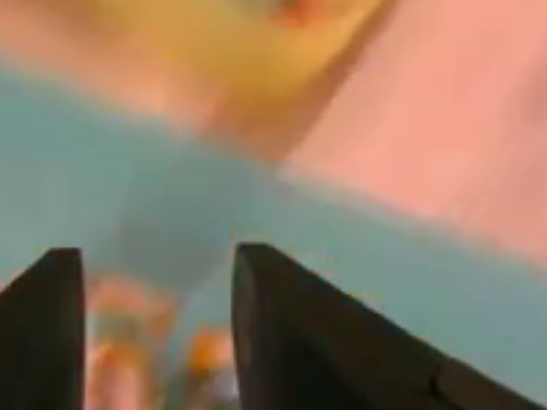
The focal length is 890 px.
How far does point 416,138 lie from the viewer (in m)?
0.290

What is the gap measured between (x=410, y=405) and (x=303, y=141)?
216 millimetres

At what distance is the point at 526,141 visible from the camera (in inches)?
11.64

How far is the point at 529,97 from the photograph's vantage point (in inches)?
11.82

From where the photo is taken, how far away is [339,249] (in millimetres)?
276

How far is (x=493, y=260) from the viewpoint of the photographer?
0.282 meters

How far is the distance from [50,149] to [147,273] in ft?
0.161

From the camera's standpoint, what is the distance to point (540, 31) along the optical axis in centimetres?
30.8

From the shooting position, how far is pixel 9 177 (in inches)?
10.43

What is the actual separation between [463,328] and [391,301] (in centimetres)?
2.1

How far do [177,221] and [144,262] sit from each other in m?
0.016

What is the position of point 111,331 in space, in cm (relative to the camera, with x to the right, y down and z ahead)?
(-4.5, 3.5, 24.4)

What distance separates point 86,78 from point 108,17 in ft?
0.074

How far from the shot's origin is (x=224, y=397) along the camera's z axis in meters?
0.245

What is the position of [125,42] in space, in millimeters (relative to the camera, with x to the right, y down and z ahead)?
(-48, -53, 284)

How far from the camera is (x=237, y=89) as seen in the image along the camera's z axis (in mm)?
285

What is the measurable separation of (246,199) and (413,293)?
0.055m

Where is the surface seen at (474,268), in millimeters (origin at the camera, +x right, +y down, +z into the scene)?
(56, 18, 280)
